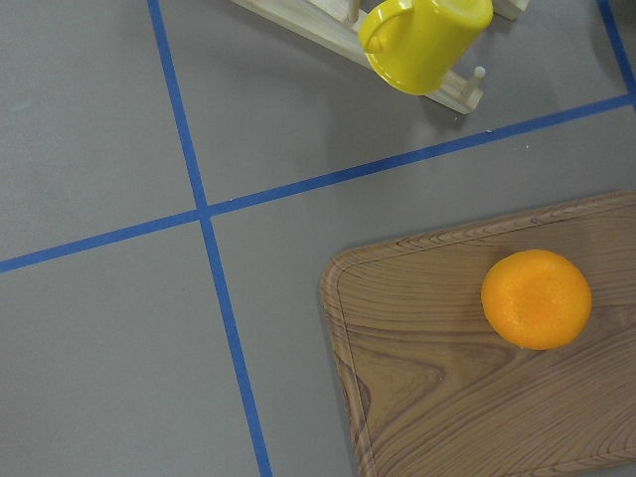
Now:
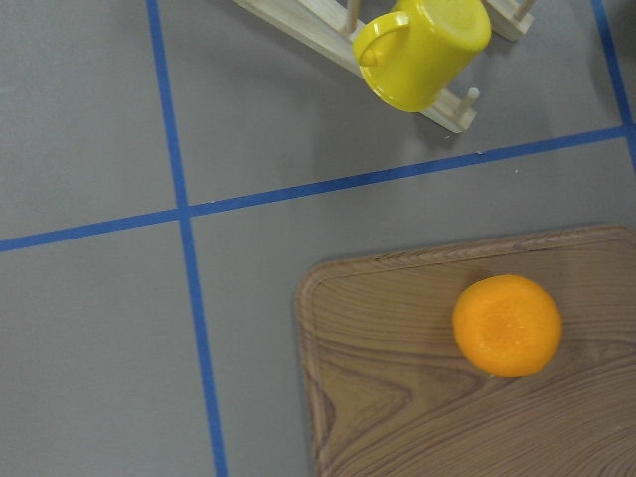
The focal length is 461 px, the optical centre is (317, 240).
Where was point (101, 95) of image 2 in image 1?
[114, 105]
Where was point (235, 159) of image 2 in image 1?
[250, 156]
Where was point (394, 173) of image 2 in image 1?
[407, 157]
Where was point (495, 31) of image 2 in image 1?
[495, 10]
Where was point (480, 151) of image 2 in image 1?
[490, 129]
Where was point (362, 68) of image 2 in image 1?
[368, 55]
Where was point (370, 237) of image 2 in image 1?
[389, 221]
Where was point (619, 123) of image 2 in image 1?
[625, 92]
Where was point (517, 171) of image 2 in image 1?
[528, 146]
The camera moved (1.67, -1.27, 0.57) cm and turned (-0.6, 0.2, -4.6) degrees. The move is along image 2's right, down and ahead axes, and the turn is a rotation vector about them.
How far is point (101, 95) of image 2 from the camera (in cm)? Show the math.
In image 1: (114, 105)
Lens distortion: small
Corrected for the turn = (114, 105) rotated by (0.6, -0.2, 4.6) degrees = (123, 84)
Parallax in x = 123 - 101 = 22 px
Pixels from centre = 123 - 317 = -194 px
Depth = (focal length * move right - pixels from centre * move ahead) / parallax = (461 * 1.67 - (-194) * 0.57) / 22 = (769.87 - (-110.58)) / 22 = 880.45 / 22 = 40.0 cm
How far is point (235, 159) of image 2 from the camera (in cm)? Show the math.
In image 1: (250, 156)
Lens distortion: small
Corrected for the turn = (250, 156) rotated by (0.6, -0.2, 4.6) degrees = (255, 146)
Parallax in x = 255 - 235 = 20 px
Pixels from centre = 255 - 317 = -62 px
Depth = (focal length * move right - pixels from centre * move ahead) / parallax = (461 * 1.67 - (-62) * 0.57) / 20 = (769.87 - (-35.34)) / 20 = 805.21 / 20 = 40.3 cm
